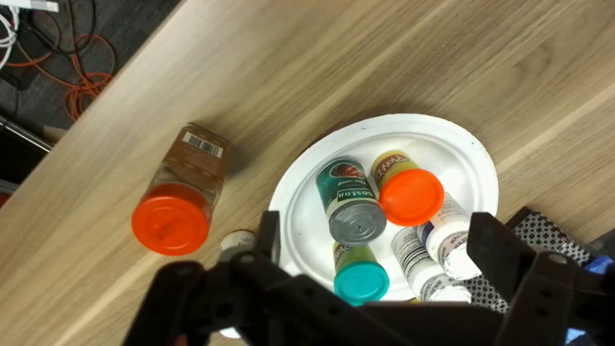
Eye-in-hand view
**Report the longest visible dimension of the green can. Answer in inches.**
2.9 in

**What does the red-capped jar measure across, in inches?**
1.6 in

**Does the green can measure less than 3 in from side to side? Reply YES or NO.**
YES

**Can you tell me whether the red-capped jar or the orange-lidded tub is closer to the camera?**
The red-capped jar

